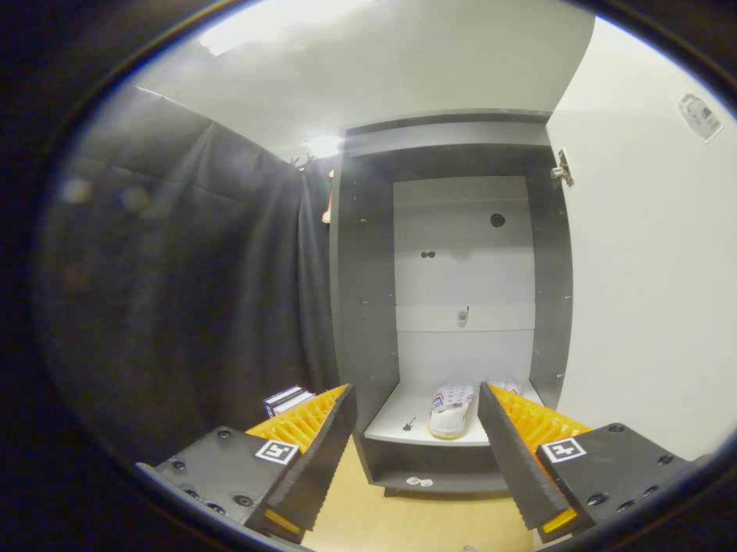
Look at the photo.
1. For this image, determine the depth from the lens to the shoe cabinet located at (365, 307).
47 cm.
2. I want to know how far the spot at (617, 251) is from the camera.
16 cm.
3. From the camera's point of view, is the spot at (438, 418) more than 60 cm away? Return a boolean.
False
